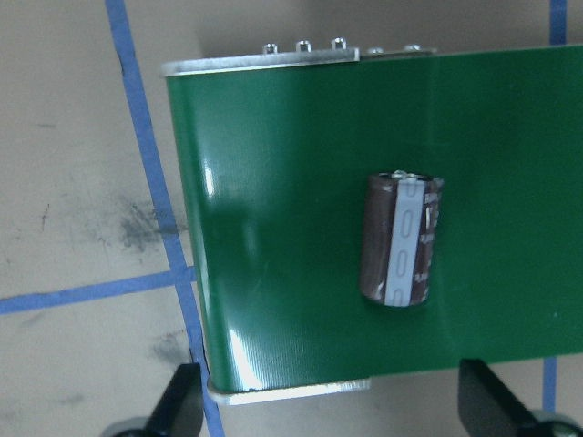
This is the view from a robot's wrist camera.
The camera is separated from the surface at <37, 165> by 245 mm.
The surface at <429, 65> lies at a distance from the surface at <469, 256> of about 90 mm.
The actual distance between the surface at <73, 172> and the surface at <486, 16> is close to 255 mm.
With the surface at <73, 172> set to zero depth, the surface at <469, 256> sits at -47 mm.
